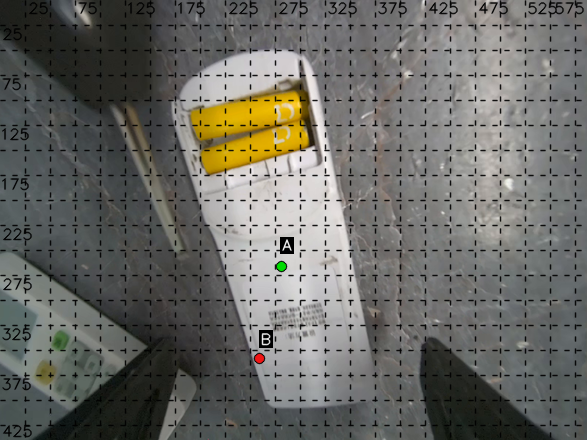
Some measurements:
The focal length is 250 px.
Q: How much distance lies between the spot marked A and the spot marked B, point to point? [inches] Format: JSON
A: {"answer_in": 1.8}
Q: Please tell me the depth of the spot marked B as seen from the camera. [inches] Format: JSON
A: {"answer_in": 4.7}
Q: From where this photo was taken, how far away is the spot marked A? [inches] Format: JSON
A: {"answer_in": 4.1}
